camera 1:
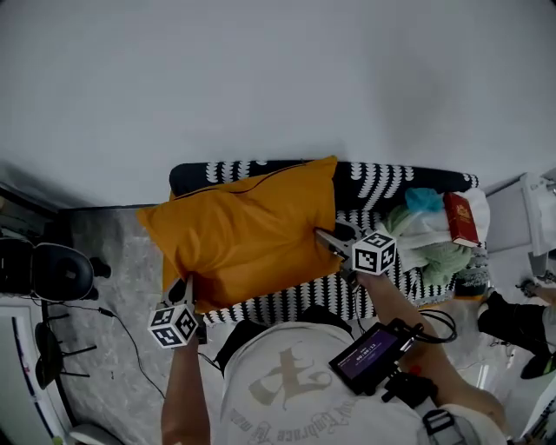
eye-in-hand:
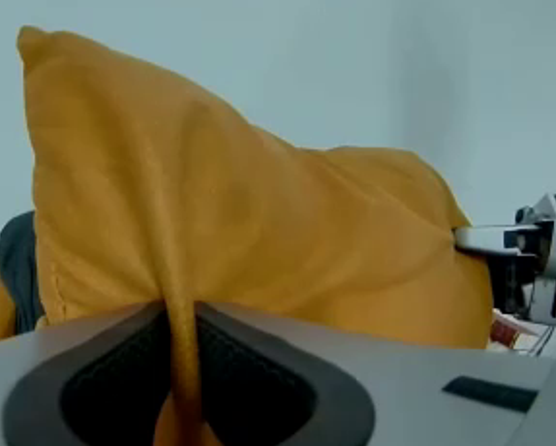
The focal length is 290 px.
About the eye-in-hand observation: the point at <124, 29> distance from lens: 34.3 centimetres
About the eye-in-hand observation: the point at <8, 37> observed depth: 26.2 centimetres
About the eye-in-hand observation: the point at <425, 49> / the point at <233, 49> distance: 42.9 centimetres
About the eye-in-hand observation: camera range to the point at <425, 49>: 57.4 centimetres
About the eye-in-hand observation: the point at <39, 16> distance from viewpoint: 27.1 centimetres
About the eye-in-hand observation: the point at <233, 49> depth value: 42.8 centimetres
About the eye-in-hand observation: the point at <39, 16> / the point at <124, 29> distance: 14.5 centimetres
